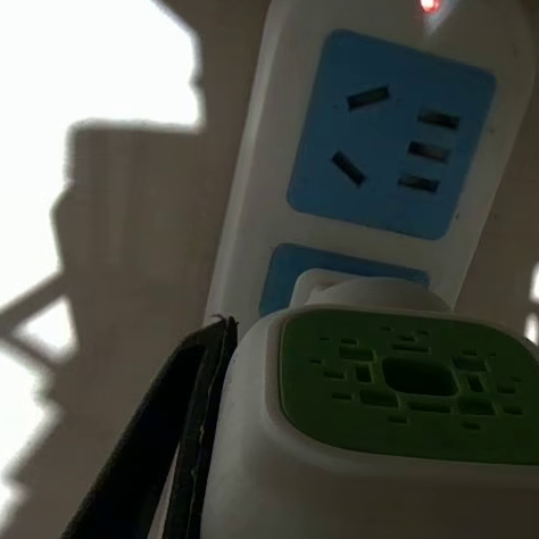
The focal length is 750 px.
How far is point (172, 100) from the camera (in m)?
0.170
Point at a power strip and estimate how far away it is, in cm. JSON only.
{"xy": [395, 67], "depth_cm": 15.7}
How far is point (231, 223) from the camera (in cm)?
18.0
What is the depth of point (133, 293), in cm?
19.4
